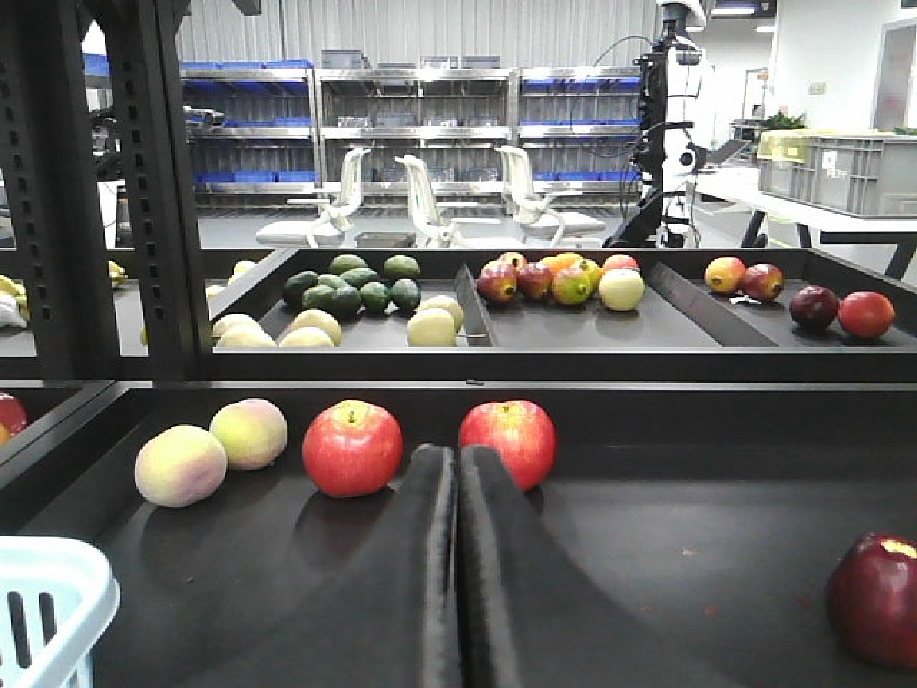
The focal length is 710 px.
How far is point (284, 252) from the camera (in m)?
1.54
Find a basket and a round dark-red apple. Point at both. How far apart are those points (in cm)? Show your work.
Basket: pixel (59, 586), depth: about 36.3 cm
Round dark-red apple: pixel (351, 443), depth: about 67.3 cm
Gap in the image plane: about 10.4 cm
Depth gap = 67.3 - 36.3 = 31.0 cm
Total distance = sqrt(gap in the image plane^2 + depth gap^2) = sqrt(10.4^2 + 31.0^2) = 32.7 cm
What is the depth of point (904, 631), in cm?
45.6
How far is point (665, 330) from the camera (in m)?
1.23
